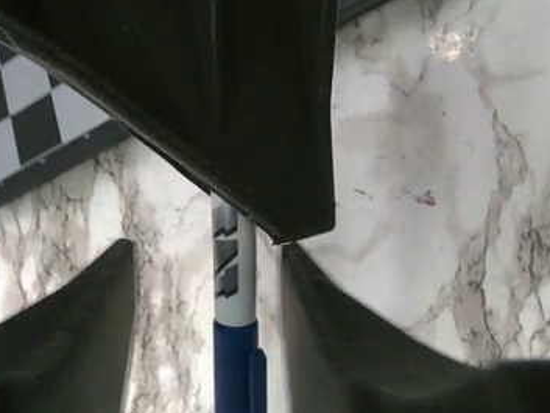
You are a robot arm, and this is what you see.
Is the marker at pixel [234, 374] in excess of 300 mm from the lens? Answer yes or no.
no
How far is it from the marker at pixel [234, 374] over to the spot at [56, 217]?
roughly 258 mm
Can you tell how far the spot at [513, 243] is from the camera?
roughly 264 mm
Which of the spot at [212, 67] and the spot at [518, 91] is the camera farther from?
the spot at [518, 91]
How far does the spot at [516, 173] lie from the point of view of this shot?
roughly 267 mm
